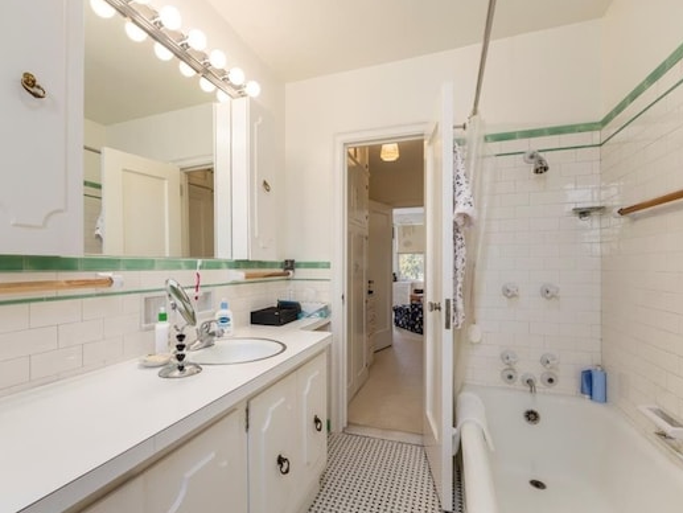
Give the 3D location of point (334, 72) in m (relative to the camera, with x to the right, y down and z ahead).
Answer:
(-0.06, -1.27, 2.31)

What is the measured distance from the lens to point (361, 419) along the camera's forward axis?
2.46 m

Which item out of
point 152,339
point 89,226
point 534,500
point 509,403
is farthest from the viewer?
point 509,403

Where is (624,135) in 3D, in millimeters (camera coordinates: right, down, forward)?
(1340, -575, 1708)

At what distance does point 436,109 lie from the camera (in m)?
1.76

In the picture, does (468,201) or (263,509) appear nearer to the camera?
(263,509)

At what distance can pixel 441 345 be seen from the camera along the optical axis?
5.23 feet

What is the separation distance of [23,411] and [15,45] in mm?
857

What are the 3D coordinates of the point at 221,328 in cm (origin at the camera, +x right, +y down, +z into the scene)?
(-55, 33, 144)

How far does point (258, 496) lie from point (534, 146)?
2207 millimetres

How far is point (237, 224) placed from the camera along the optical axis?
1.76 meters

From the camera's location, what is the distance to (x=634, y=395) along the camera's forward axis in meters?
1.57

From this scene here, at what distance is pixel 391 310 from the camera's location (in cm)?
500

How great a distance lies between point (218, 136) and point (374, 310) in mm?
3072

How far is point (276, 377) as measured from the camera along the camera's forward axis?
44.9 inches

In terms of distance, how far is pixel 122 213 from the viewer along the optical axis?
1164 mm

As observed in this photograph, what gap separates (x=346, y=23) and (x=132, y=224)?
5.10ft

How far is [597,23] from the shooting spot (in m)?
1.93

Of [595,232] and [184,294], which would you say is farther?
[595,232]

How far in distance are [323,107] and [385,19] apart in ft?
2.21

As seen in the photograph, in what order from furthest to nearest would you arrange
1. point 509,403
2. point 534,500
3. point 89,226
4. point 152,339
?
point 509,403 > point 534,500 > point 152,339 > point 89,226

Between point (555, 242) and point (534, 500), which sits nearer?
point (534, 500)

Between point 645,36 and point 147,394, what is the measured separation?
2.36m
